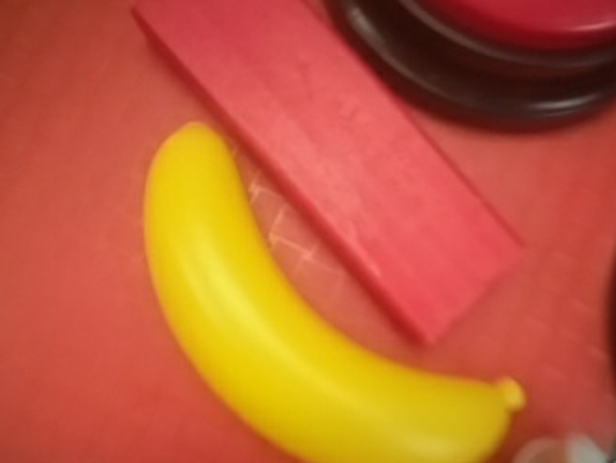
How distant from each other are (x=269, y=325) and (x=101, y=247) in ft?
0.154

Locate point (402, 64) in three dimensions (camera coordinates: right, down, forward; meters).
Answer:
(0.020, -0.036, 0.133)

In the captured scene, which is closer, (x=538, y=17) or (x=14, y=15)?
(x=538, y=17)

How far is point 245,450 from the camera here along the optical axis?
13.1 cm

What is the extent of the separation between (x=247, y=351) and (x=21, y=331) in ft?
0.182

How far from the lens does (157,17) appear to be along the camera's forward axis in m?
0.132

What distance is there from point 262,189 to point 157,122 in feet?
0.090

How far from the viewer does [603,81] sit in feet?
0.422

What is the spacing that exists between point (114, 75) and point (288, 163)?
0.156ft

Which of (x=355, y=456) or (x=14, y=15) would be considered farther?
(x=14, y=15)

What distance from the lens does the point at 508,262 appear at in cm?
12.3

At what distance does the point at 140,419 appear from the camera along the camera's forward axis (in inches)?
5.23

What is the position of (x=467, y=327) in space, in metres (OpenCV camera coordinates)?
(0.035, 0.021, 0.135)

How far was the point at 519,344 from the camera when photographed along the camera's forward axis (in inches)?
5.28

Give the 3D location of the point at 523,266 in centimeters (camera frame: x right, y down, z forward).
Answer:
(4.9, 0.8, 13.7)

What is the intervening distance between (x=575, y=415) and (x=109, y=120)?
0.124 meters

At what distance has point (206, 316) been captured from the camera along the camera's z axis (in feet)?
0.378

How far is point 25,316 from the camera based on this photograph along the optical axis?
136 millimetres

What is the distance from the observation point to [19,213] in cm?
14.0

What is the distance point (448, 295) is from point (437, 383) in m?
0.018
